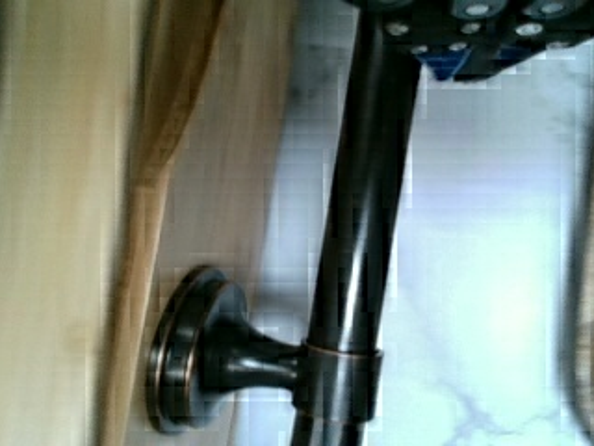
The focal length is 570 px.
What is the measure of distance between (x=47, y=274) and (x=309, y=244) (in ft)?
0.429

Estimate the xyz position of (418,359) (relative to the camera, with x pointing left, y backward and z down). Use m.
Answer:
(-0.052, -0.244, 0.059)

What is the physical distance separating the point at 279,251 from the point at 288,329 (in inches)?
1.35

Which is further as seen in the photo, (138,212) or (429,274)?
(429,274)

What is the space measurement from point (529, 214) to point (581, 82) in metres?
0.061

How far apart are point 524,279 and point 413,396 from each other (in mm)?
69

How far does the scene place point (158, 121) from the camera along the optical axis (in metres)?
0.142

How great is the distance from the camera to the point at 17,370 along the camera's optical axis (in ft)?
0.460

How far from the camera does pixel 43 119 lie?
0.141m

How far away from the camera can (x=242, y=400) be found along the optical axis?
253mm

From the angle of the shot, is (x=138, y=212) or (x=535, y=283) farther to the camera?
(x=535, y=283)

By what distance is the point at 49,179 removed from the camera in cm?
14.0

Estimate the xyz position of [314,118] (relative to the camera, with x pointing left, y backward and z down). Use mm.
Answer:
(-8, -259, -48)

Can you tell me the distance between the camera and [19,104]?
142mm

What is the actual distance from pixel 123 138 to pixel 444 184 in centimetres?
15.0

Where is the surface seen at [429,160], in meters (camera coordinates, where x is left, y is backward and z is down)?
(-0.058, -0.247, -0.027)

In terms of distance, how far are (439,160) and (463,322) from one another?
0.231ft

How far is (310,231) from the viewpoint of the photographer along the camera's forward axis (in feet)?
0.834

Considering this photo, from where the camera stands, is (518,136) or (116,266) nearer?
(116,266)

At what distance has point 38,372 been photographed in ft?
0.457

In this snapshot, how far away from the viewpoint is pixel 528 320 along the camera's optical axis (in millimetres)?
235
